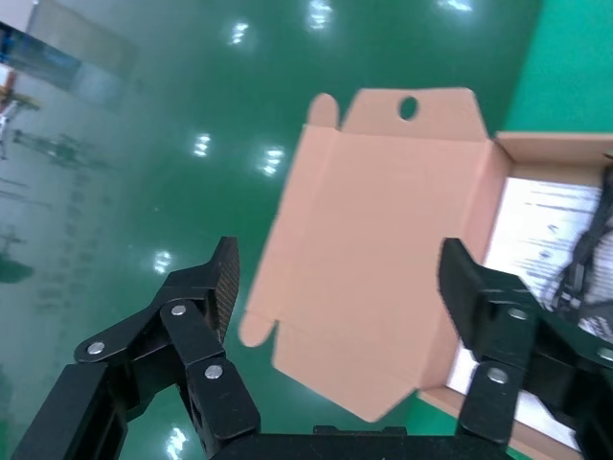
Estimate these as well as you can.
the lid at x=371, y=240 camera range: 0.409 m
